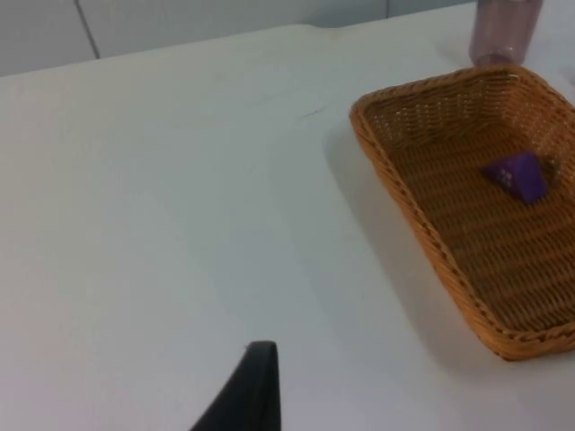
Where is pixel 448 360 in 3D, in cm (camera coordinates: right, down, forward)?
(12.2, 10.4, 42.7)

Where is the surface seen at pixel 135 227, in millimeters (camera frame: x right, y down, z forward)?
(-151, 2, 534)

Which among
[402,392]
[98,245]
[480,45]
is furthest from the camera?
[480,45]

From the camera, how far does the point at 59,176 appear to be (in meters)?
0.589

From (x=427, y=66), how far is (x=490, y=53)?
3.01 inches

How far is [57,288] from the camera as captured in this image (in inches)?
19.32

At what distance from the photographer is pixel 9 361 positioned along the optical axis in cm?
44.5

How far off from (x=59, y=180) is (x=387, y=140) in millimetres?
346

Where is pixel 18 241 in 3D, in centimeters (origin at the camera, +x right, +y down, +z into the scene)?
(-26.0, 1.5, 53.0)

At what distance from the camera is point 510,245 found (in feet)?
1.600

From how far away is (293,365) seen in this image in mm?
430

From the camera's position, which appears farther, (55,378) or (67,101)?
(67,101)

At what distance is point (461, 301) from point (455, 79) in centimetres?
26.0

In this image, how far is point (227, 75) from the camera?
0.699m

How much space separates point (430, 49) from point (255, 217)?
1.158ft

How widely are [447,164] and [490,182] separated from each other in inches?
1.80

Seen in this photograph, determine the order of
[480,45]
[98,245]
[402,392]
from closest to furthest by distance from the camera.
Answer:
[402,392] < [98,245] < [480,45]

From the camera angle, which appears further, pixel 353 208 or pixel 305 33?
pixel 305 33

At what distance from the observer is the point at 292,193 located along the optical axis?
0.555 meters

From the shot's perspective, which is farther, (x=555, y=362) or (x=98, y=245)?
(x=98, y=245)

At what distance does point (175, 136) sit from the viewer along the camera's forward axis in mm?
624

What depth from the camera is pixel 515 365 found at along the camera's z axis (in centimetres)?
42.3

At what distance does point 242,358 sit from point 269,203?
0.170m
